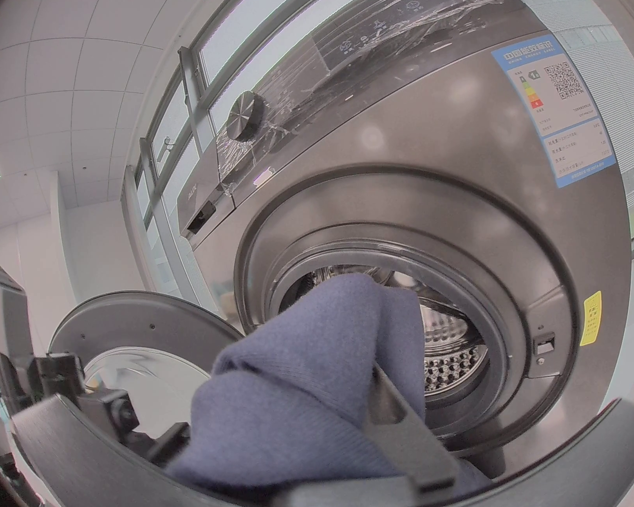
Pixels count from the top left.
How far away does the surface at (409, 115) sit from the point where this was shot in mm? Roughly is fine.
The z-distance from the camera to the surface at (409, 115) is 118 mm.
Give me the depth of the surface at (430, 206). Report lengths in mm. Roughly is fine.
The surface at (430, 206) lies at roughly 138 mm from the camera.
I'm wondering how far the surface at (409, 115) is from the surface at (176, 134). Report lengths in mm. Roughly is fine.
Straight-line distance, the surface at (176, 134) to the surface at (409, 115): 2409 mm.
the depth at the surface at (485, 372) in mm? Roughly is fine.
Looking through the camera, the surface at (485, 372) is about 187 mm away.
